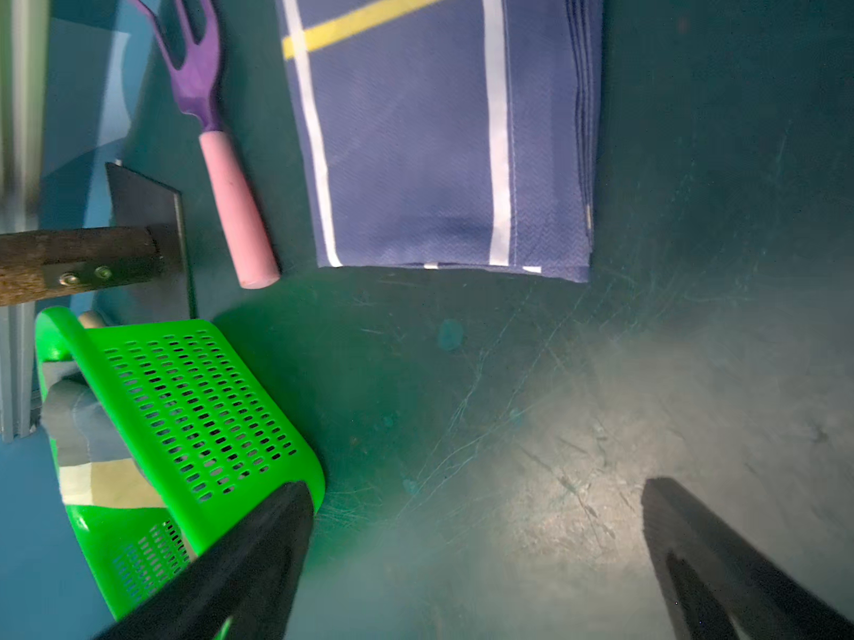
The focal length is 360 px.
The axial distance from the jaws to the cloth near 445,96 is 4.8 in.
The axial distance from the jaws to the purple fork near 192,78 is 8.9 in.
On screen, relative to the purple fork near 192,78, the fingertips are lower.
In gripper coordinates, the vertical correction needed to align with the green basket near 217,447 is 3.9 in down.
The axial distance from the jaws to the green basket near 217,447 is 4.5 in.
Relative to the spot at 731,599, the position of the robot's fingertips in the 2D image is higher.
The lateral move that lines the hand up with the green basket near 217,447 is 6.7 in left.
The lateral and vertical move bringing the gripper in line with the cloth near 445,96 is 0.4 in left and 3.8 in up.
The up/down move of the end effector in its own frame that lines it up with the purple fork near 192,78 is 4.3 in up.
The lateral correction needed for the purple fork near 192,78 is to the left.
